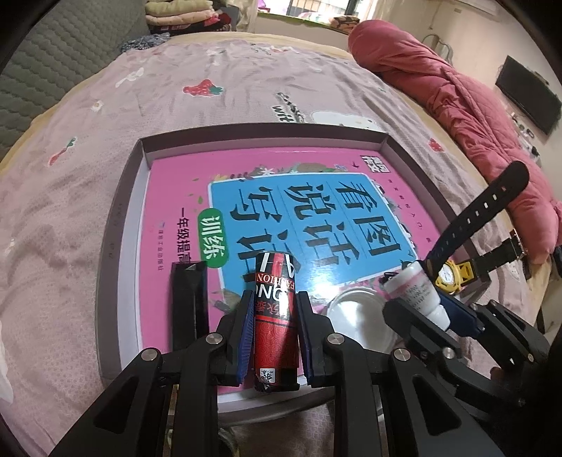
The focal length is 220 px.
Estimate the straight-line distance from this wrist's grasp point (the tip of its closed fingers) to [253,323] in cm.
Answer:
2.5

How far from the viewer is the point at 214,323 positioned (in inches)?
4.71

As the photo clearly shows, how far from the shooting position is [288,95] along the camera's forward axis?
0.33m

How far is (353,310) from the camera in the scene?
126 millimetres

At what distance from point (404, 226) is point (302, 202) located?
0.11 metres

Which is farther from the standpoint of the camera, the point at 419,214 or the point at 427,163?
the point at 427,163

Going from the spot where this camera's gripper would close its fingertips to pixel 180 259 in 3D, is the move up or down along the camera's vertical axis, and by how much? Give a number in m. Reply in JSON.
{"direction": "up", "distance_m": 0.022}

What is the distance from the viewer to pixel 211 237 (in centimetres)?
15.1

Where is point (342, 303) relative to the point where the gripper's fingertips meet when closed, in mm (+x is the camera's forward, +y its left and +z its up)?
(-3, -41, -5)

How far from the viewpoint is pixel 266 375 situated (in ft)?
0.31

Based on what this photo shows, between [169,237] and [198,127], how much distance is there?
11.3cm

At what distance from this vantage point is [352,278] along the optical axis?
0.15 meters

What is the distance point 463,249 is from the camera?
0.544 ft

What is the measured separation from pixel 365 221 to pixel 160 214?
0.570 feet

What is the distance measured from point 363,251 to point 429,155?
11.60 inches

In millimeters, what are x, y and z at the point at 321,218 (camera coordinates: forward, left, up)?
(175, -36, 18)

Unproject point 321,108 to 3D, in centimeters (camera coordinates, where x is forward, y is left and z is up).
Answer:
(32.4, -7.7, 23.3)

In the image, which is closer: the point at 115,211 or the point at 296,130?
the point at 115,211

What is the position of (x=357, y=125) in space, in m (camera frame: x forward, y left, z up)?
(0.314, -0.135, 0.196)

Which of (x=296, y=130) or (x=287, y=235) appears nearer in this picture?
(x=287, y=235)

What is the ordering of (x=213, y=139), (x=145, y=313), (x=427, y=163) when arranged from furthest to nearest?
(x=427, y=163), (x=213, y=139), (x=145, y=313)

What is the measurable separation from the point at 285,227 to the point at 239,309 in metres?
0.08

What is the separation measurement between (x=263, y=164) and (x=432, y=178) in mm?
275

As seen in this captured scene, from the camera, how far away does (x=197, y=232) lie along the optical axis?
0.498 feet

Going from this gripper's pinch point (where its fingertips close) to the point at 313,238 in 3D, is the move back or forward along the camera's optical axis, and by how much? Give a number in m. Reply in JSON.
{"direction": "forward", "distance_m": 0.032}

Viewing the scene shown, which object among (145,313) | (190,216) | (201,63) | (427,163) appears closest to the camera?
(145,313)

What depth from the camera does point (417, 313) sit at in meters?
0.09
